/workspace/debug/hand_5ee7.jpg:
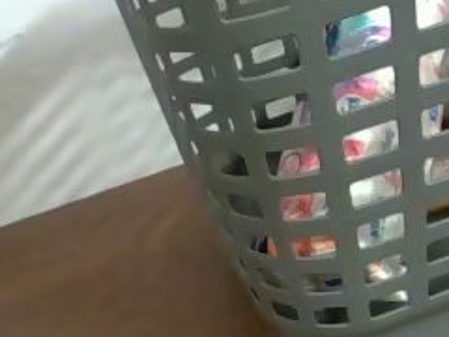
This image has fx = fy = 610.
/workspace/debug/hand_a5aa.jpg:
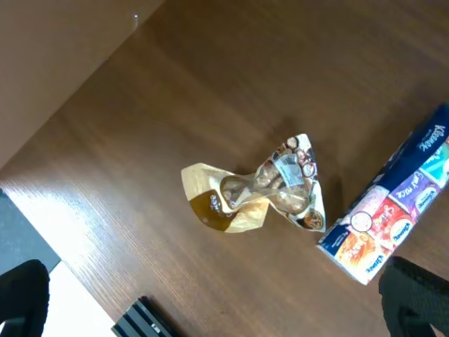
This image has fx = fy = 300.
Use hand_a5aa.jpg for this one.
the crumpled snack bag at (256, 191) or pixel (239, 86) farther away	Pixel (239, 86).
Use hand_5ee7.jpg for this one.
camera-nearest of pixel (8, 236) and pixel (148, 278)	Pixel (148, 278).
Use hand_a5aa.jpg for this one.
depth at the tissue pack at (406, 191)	15.5 inches.
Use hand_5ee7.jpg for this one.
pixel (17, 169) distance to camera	23.6 inches.
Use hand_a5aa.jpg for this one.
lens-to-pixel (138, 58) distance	22.6 inches.
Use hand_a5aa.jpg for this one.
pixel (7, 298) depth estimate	2.7 inches.
